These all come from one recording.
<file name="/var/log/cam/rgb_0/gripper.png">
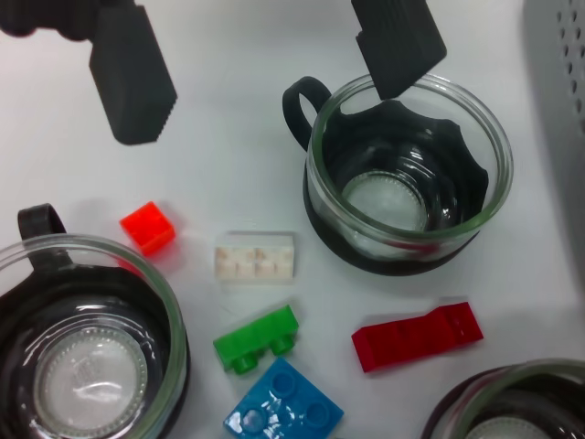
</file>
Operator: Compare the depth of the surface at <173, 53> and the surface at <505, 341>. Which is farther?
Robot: the surface at <173, 53>
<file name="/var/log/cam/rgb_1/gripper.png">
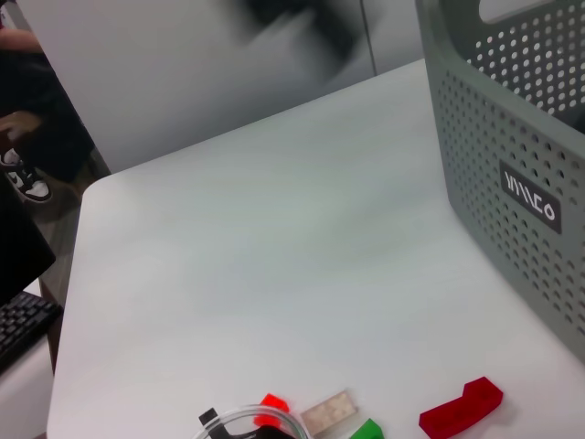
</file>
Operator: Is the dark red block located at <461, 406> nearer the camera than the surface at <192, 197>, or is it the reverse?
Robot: the dark red block located at <461, 406>
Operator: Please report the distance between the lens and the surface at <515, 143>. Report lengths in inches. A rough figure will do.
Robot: 12 inches
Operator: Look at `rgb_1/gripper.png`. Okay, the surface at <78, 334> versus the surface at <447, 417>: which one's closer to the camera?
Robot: the surface at <447, 417>
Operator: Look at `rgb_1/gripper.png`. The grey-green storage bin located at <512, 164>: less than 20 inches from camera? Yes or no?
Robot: yes
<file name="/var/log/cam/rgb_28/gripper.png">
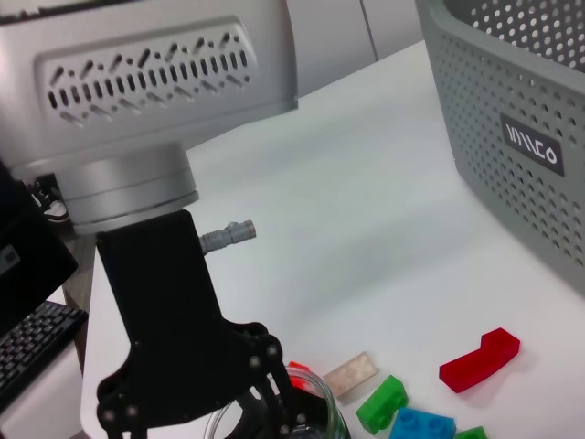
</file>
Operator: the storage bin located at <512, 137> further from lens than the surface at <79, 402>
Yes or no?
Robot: no
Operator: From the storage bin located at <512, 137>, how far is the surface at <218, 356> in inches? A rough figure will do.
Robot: 8 inches
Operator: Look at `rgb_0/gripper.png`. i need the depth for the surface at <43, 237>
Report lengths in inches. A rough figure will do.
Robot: 7 inches
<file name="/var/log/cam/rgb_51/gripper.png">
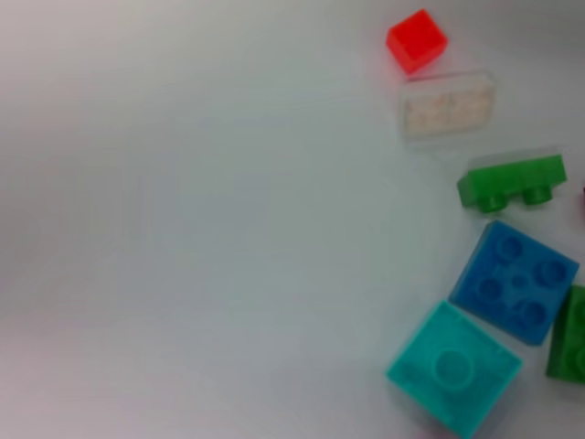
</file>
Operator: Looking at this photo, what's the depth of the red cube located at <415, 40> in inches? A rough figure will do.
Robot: 8 inches
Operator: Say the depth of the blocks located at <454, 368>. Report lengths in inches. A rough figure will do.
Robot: 7 inches
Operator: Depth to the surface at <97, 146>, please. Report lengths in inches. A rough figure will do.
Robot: 8 inches
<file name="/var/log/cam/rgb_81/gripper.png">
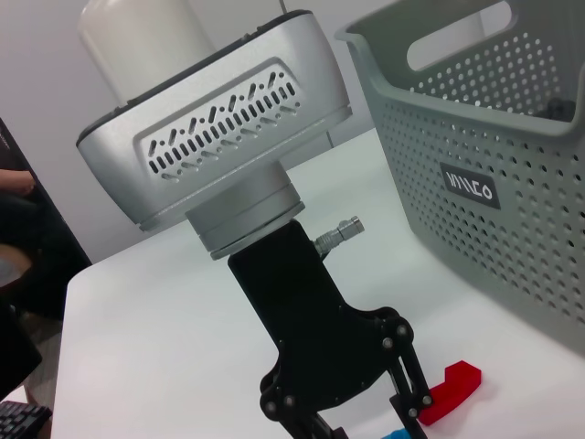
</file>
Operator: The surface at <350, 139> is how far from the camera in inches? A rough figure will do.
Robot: 31 inches
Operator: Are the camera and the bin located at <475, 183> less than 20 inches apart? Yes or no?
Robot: yes
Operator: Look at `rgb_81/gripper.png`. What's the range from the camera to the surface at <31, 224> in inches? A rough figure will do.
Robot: 82 inches
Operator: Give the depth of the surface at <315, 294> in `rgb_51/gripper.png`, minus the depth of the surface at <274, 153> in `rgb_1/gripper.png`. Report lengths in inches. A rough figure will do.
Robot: -17 inches
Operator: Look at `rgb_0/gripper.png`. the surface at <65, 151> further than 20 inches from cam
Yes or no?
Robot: no
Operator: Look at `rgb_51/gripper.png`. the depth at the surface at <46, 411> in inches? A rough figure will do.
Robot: 7 inches
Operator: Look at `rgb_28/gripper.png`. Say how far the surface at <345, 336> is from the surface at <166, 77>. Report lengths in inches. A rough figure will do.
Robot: 10 inches
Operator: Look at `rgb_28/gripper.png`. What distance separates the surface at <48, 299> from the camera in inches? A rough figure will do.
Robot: 37 inches
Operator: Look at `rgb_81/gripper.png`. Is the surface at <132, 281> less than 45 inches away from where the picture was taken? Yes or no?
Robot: yes
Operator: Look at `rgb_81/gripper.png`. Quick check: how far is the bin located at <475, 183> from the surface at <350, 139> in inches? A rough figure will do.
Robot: 18 inches
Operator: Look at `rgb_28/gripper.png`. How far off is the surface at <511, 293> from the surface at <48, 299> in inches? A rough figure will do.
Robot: 31 inches
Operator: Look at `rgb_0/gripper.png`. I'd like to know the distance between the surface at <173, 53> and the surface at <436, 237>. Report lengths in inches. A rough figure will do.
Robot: 6 inches
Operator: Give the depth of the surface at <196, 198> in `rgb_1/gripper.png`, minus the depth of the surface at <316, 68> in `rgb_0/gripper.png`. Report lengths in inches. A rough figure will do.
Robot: 13 inches
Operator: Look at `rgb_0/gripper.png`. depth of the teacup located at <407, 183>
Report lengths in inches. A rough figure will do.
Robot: 10 inches
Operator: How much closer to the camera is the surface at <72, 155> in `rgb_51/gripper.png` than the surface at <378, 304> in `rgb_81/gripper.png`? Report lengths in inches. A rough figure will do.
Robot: 9 inches
